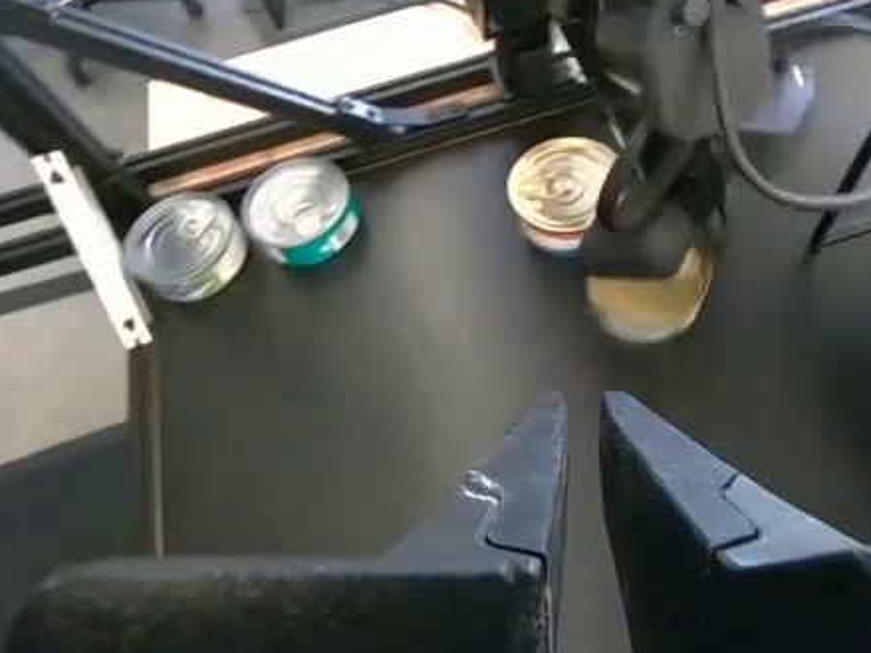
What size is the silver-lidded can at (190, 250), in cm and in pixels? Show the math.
True span ≈ 9.0 cm
Opposite edges: (148, 208), (225, 286)
Span in pixels = √((225 − 148)² + (286 − 208)²) = 110 px
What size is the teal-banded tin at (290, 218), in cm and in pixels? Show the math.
True span ≈ 8.5 cm
Opposite edges: (253, 237), (350, 188)
Span in pixels = √((350 − 253)² + (237 − 188)²) = 109 px
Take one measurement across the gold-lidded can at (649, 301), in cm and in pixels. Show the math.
True span ≈ 8.4 cm
Opposite edges: (597, 317), (709, 284)
Span in pixels = √((709 − 597)² + (317 − 284)²) = 117 px
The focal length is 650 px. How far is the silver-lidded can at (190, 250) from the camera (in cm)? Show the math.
Depth = focal length × true span ÷ span in pixels = 650 × 9.0 ÷ 110 = 53.2 cm
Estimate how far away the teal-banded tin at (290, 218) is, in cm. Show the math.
Depth = focal length × true span ÷ span in pixels = 650 × 8.5 ÷ 109 = 50.7 cm
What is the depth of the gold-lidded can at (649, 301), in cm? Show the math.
Depth = focal length × true span ÷ span in pixels = 650 × 8.4 ÷ 117 = 46.7 cm
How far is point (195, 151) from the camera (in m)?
0.57
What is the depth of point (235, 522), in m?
0.44
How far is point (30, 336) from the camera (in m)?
1.52
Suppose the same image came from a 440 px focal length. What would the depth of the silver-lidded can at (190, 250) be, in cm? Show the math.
Depth = focal length × true span ÷ span in pixels = 440 × 9.0 ÷ 110 = 36.0 cm
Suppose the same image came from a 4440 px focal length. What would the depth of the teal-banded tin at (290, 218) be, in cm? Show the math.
Depth = focal length × true span ÷ span in pixels = 4440 × 8.5 ÷ 109 = 346.2 cm
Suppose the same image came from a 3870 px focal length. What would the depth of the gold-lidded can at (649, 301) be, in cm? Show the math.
Depth = focal length × true span ÷ span in pixels = 3870 × 8.4 ÷ 117 = 277.8 cm
